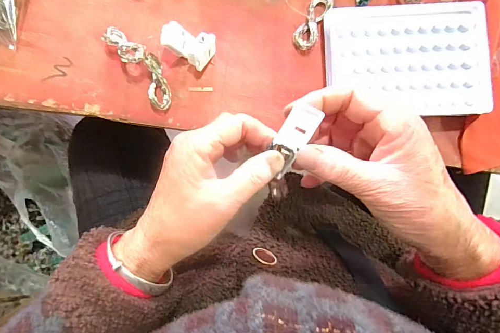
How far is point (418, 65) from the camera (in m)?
0.272
